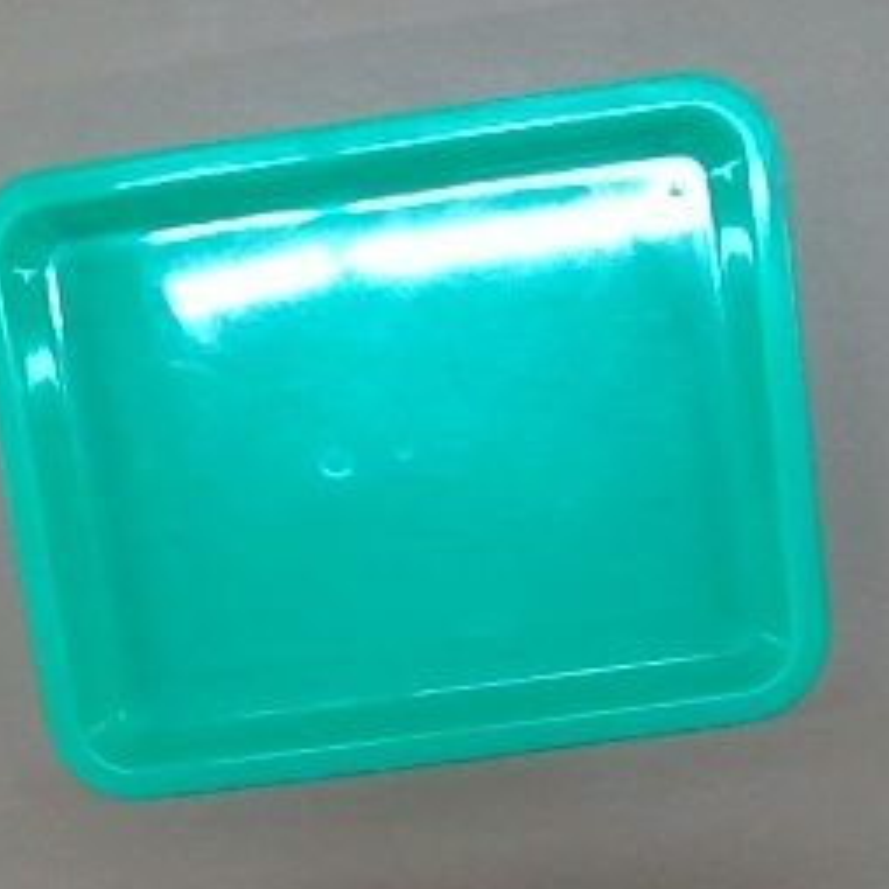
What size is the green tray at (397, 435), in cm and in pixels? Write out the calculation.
Physical size ~ 33.2 cm
Edge pixels: (7, 497), (807, 387)
Size in the image = sqrt((807 - 7)**2 + (497 - 387)**2) = 808 px
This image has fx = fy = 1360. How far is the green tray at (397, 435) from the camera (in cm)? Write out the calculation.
Distance = focal length * physical size / size in the image = 1360 * 33.2 / 808 = 55.9 cm
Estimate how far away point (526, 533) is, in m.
0.587
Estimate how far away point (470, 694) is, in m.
0.594
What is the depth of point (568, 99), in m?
0.543
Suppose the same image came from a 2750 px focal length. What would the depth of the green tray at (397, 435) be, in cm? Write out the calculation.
Distance = focal length * physical size / size in the image = 2750 * 33.2 / 808 = 113.0 cm
